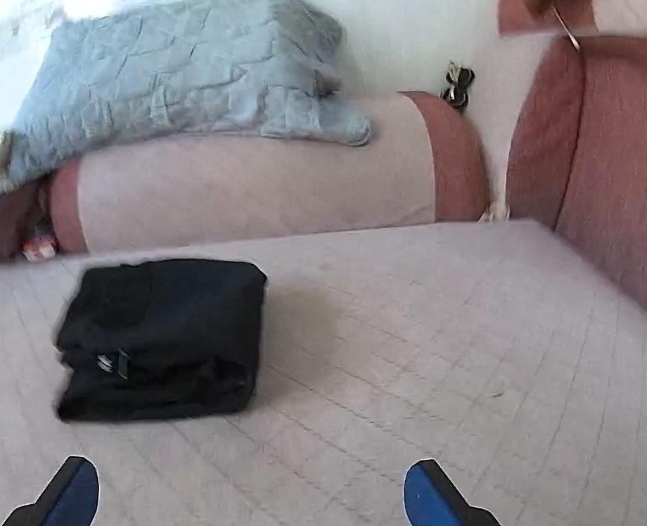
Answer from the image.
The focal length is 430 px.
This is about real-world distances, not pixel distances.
How far is it from the point at <348, 427> over to the point at <55, 303>?
Answer: roughly 443 millimetres
Work out how far the point at <506, 453> is from the camera's viewpoint.
Answer: roughly 255 millimetres
With the point at <605, 381> as zero, what's the depth of the point at <555, 63>?
Answer: roughly 293 millimetres
Estimate how far from the lens the point at <128, 357> is.
Answer: roughly 306 millimetres
Estimate how far from the lens the point at <348, 427> is.
Answer: roughly 293 millimetres
